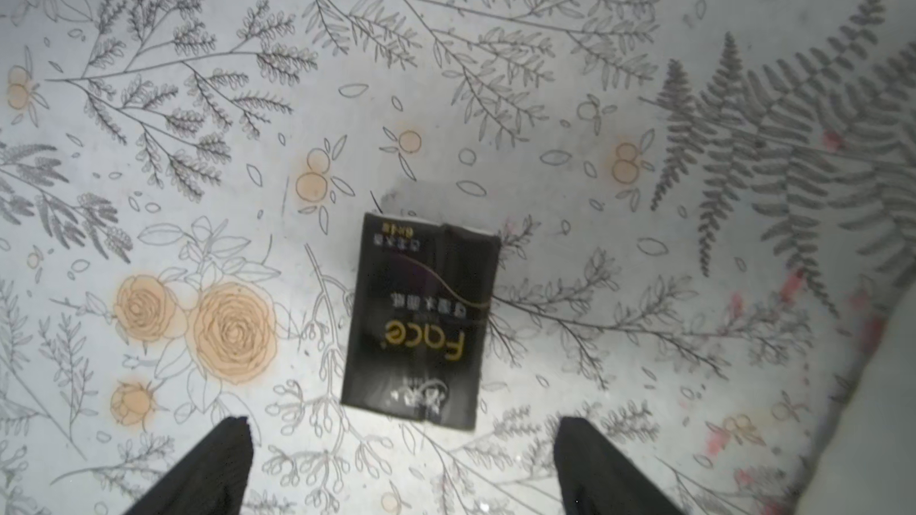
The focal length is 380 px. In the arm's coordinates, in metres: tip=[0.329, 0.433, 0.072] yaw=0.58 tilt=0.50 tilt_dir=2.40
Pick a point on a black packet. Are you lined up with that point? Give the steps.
Black packet: at (420, 321)
Going straight down, the gripper lands at: (417, 388)
Gap right in the picture ~ 0.001 m
Gap up in the picture ~ 0.021 m
Picture right, in the arm's axes = (cos(yaw), sin(yaw)) = (cos(0.58), sin(0.58)) = (0.836, 0.548)
Picture up, in the arm's axes = (-sin(yaw), cos(yaw)) = (-0.548, 0.836)
Move = gap right * picture right + gap up * picture up = 0.001 * (0.836, 0.548) + 0.021 * (-0.548, 0.836) = (-0.011, 0.018) m
Target = tip + move = (0.329, 0.433) + (-0.011, 0.018) = (0.318, 0.451) m
Distance to move = sqrt((-0.011)**2 + 0.018**2) = 0.021 m
Lined up (within 0.02 m)? 0.021 >= 0.02, so no
